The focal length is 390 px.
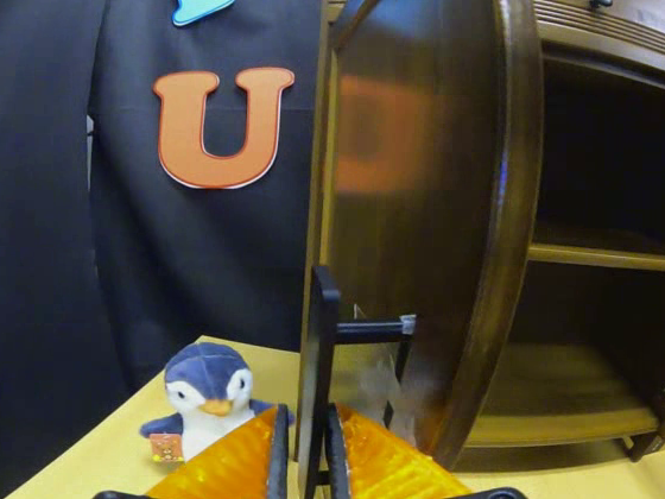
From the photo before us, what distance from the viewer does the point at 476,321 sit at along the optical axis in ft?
0.344

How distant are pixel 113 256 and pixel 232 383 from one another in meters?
0.588

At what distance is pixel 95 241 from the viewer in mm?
724

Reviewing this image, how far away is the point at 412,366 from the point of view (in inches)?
5.51

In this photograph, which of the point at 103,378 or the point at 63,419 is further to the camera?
the point at 103,378

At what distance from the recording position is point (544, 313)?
624mm

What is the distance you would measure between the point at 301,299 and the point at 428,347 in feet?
2.312

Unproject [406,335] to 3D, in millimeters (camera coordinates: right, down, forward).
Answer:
(29, 38, 143)

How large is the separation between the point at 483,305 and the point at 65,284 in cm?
77.5

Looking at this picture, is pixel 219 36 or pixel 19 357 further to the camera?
pixel 219 36

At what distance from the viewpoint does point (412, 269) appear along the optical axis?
0.495ft

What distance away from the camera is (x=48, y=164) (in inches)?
21.67

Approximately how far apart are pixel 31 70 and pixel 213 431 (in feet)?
2.441

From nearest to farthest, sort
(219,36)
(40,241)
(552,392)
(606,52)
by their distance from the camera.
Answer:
(606,52) < (552,392) < (40,241) < (219,36)

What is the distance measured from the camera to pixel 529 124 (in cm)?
9.0

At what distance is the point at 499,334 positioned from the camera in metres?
0.105

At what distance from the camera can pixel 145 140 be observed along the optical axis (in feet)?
2.289

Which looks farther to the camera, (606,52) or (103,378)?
(103,378)

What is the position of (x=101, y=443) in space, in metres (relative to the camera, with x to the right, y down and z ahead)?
(-0.327, 0.321, 0.404)

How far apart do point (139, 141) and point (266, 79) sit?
0.304m

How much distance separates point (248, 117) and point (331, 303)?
69.3 cm

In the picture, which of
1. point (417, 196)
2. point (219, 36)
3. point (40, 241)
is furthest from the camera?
point (219, 36)

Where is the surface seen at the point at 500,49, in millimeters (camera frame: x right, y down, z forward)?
(48, -63, 85)
